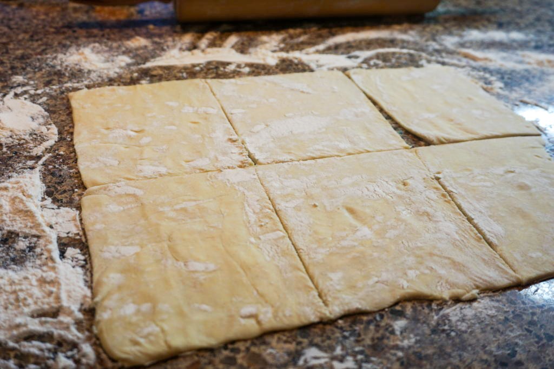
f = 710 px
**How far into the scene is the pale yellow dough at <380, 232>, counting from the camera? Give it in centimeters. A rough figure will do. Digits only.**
42

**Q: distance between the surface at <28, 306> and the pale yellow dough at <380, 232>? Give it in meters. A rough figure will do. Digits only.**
0.20

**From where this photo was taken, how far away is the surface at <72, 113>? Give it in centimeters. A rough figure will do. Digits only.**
49

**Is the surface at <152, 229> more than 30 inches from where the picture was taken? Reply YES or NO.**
NO.

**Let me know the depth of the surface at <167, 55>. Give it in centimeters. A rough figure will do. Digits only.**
56

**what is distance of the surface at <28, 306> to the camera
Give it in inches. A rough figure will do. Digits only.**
15

